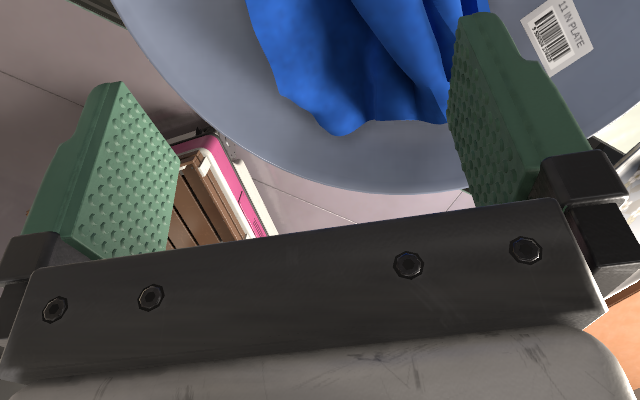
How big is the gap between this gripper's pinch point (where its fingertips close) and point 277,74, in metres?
0.05

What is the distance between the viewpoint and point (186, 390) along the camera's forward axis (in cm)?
5.8

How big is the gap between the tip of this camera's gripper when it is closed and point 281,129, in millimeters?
81

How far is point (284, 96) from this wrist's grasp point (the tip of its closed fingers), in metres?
0.06

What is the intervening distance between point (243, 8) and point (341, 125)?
6.8cm

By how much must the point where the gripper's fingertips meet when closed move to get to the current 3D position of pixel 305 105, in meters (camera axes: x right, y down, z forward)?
(0.000, -0.012, 0.061)

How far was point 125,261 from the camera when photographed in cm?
7.3

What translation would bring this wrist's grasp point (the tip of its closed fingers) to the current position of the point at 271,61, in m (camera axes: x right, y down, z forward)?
(-0.013, -0.027, 0.045)

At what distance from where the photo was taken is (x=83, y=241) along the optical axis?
9.1 cm

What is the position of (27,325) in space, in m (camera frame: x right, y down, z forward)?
(-0.050, 0.022, 0.069)

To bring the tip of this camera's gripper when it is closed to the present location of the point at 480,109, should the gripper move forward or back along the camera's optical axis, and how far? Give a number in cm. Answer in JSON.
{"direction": "back", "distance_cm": 3.0}

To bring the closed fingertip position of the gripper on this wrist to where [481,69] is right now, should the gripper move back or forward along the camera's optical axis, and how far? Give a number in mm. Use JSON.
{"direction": "back", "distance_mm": 33}

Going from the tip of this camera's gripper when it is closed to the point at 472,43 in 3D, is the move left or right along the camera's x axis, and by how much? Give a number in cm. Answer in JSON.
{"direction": "right", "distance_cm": 4.5}

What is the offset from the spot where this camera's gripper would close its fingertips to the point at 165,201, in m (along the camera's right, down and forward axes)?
(-0.043, 0.032, 0.005)

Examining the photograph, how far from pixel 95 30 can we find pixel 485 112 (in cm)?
129.7

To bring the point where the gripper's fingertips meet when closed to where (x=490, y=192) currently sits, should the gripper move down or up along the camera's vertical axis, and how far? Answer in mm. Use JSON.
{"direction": "down", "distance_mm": 30}

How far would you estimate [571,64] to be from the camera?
7.52 inches

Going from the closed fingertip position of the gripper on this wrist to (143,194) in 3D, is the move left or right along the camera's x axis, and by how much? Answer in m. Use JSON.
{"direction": "left", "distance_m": 0.045}

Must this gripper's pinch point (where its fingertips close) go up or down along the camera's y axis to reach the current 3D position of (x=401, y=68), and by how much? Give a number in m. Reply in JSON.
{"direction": "up", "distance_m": 0.021}

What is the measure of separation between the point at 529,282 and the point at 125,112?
0.362ft
